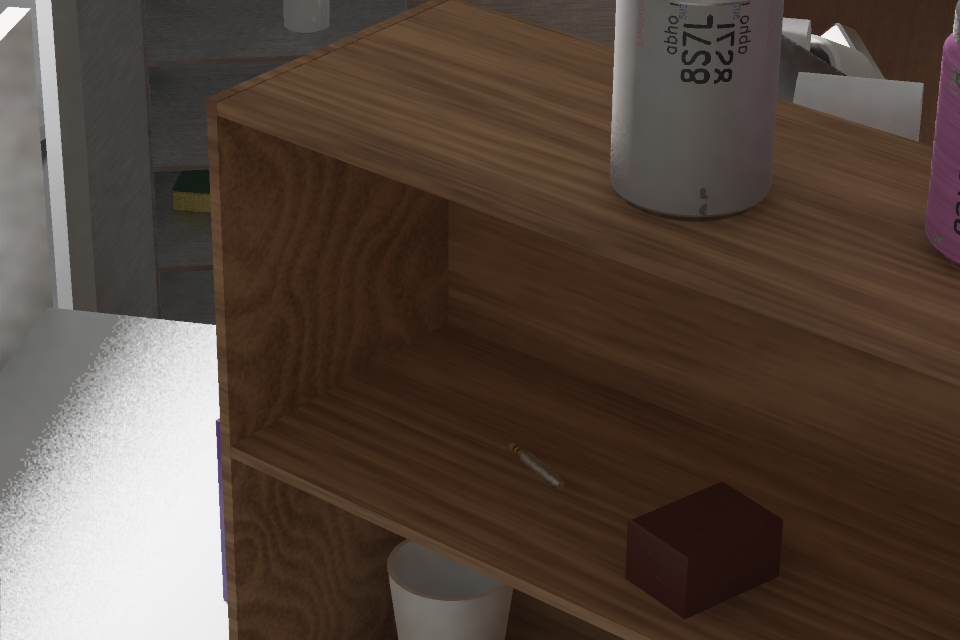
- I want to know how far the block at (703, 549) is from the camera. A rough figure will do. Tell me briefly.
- About 1.2 metres from the camera.
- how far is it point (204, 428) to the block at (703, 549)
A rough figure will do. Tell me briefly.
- Close to 1.0 metres.
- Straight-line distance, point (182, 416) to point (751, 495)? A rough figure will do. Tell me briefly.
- Approximately 0.9 metres.
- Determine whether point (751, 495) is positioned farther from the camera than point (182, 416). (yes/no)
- No
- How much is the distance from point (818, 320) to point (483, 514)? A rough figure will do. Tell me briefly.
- I get 0.3 metres.
